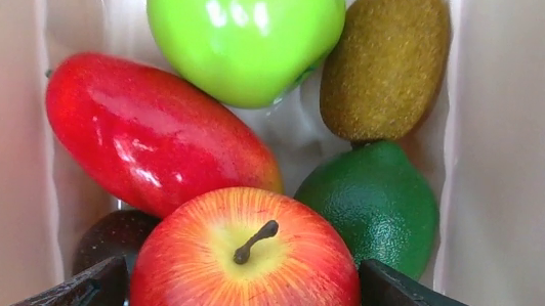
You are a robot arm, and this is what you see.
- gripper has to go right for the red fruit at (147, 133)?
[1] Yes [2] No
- [2] No
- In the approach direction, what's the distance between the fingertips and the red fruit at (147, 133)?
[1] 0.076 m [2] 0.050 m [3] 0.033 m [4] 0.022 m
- [2] 0.050 m
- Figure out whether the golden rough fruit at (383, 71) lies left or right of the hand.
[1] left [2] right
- [2] right
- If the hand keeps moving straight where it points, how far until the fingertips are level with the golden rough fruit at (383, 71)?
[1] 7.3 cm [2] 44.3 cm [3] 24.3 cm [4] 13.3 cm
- [1] 7.3 cm
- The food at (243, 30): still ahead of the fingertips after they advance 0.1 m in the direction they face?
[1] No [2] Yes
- [1] No
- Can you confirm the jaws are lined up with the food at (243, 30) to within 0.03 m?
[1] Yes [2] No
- [2] No
